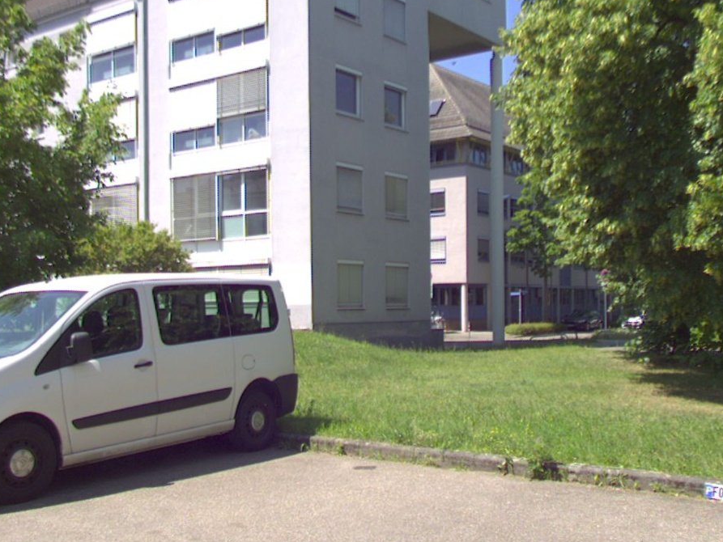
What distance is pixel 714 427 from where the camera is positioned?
26.1 ft

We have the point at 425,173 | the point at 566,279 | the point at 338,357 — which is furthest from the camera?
the point at 566,279

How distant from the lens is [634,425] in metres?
8.04

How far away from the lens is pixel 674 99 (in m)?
12.1

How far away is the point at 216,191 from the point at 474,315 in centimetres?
3050

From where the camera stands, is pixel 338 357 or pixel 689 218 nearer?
pixel 689 218

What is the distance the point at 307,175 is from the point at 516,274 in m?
35.2

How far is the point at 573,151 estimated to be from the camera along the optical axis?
12724mm

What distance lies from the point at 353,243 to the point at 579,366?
11134mm

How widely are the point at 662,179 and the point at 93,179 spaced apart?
1048 cm

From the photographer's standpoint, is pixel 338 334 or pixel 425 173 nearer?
pixel 338 334

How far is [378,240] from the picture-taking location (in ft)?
90.5

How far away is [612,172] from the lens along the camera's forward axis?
41.3 feet

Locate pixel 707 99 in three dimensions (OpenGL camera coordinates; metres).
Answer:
(4.53, 2.20, -11.14)

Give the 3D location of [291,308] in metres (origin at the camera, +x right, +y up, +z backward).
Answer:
(-0.84, -0.44, -9.46)

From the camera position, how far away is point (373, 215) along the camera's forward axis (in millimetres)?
27376

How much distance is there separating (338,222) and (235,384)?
17.6m

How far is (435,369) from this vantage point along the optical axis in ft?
52.5

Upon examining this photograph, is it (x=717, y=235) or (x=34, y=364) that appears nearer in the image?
(x=34, y=364)

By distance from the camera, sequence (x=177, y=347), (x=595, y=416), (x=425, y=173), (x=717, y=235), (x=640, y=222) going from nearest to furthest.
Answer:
(x=177, y=347), (x=595, y=416), (x=717, y=235), (x=640, y=222), (x=425, y=173)

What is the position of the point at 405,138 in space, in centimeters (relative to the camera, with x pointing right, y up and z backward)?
(148, 455, -2900)

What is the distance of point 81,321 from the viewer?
6742mm

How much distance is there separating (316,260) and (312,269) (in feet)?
1.27
